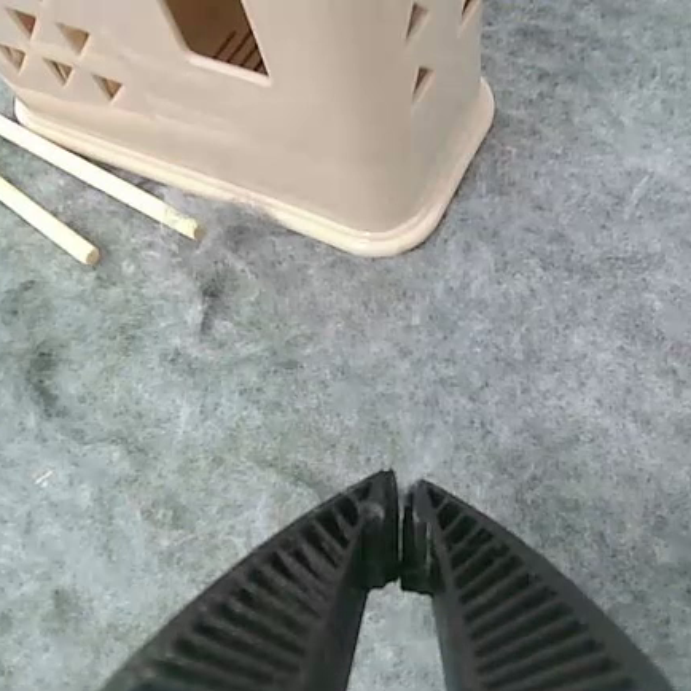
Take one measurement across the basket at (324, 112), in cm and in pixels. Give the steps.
True size ≈ 13.8 cm
Edges: (29, 128), (489, 128)
Size in the image = 489 − 29 = 460 px
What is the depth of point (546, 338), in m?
0.188
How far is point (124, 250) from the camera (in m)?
0.203
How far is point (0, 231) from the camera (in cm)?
20.8
